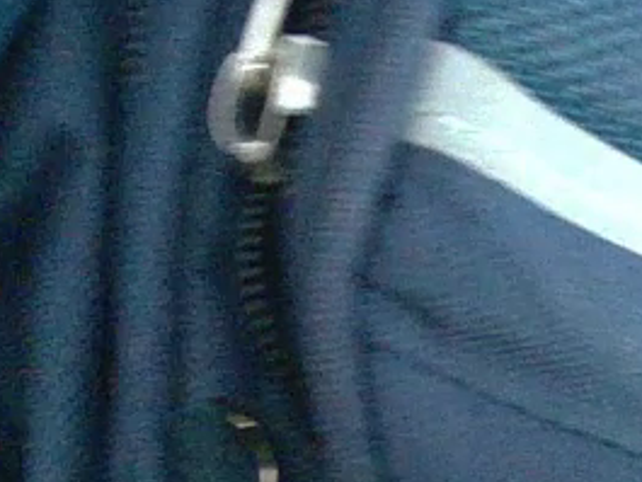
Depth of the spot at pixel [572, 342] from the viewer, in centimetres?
8.6 cm
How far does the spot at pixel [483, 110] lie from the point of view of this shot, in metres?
0.087 m
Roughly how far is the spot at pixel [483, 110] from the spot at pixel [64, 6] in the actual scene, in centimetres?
3.8 cm
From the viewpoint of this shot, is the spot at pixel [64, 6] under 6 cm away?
No
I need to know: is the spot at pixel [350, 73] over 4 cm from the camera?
Yes
